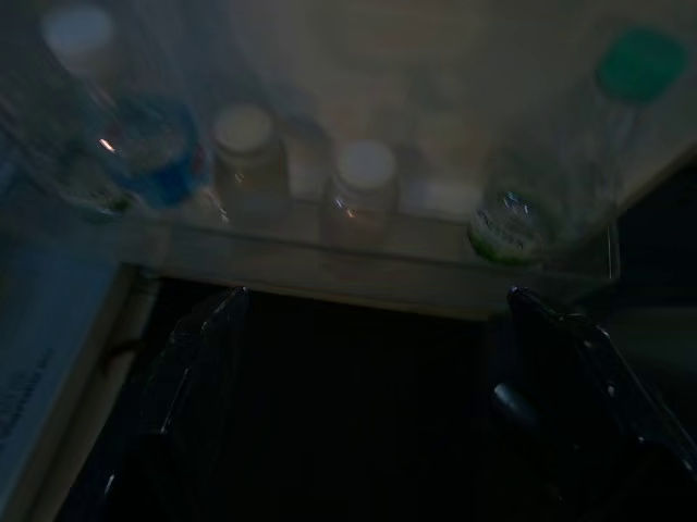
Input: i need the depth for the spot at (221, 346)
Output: ~9.1 cm.
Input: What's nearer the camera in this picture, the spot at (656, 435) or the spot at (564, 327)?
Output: The spot at (656, 435).
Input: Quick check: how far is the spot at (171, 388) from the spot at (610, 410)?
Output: ~7.0 cm.
